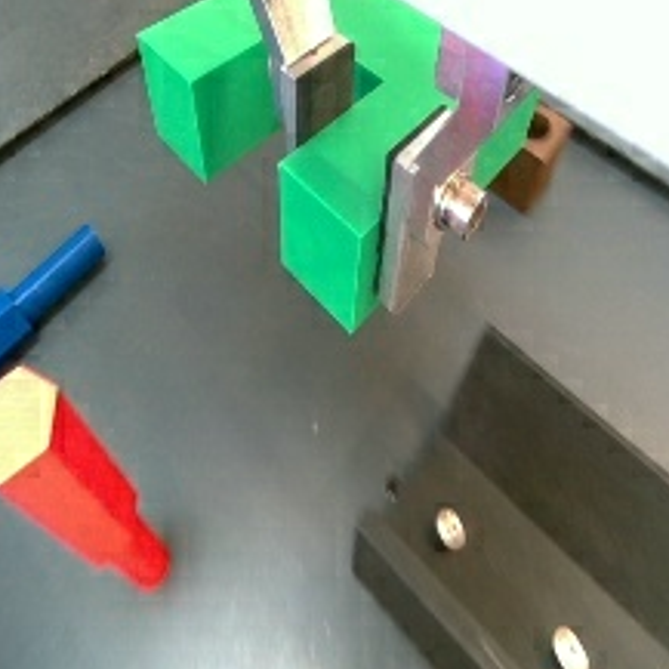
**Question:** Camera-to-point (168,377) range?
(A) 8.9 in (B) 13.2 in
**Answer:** A

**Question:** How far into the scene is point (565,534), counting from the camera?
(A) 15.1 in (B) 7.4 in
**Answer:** B

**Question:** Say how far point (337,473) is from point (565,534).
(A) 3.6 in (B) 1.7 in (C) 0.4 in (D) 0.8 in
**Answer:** A

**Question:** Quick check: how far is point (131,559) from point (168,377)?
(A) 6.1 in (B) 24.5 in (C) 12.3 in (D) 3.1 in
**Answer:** D

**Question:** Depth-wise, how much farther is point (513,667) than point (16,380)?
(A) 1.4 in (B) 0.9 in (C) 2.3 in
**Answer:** B

